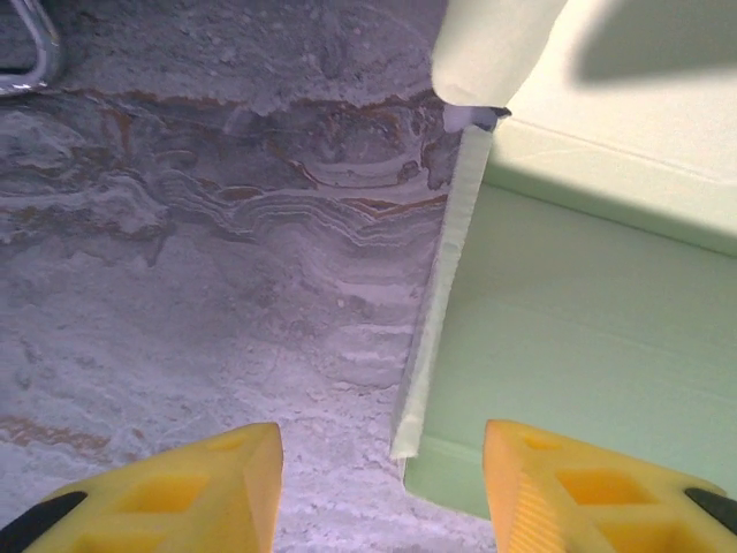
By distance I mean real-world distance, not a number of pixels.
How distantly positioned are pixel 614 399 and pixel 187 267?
169 millimetres

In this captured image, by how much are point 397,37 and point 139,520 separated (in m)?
0.179

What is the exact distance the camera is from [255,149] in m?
0.174

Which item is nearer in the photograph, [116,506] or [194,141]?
[116,506]

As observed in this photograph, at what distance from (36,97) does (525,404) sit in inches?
8.76

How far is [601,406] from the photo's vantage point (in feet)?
0.555

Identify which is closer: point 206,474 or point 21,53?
point 206,474

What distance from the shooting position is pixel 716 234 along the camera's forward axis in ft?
0.570

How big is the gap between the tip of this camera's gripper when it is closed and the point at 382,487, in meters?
0.084

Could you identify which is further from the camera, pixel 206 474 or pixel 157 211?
pixel 157 211

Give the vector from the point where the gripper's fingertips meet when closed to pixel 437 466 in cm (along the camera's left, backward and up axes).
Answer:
(-2.2, -7.4, -3.5)

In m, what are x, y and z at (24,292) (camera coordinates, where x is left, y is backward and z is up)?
(0.132, -0.169, -0.006)

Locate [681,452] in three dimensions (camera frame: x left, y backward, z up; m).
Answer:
(-0.116, -0.168, -0.066)

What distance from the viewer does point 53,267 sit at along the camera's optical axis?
17.0 centimetres

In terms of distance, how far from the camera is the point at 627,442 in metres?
0.168

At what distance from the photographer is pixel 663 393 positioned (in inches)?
6.69

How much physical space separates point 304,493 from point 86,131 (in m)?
0.161

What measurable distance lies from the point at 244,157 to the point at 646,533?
0.164 meters

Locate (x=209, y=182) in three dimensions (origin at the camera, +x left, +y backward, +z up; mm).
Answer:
(63, -173, 36)

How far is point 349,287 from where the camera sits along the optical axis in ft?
0.561

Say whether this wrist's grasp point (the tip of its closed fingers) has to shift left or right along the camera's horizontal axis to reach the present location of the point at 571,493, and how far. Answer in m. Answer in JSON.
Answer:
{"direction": "right", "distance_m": 0.029}

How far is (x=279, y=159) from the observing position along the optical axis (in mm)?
174

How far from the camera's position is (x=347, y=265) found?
0.172m

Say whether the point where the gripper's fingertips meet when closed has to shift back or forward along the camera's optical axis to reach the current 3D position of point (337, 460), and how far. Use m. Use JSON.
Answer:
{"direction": "forward", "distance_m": 0.073}
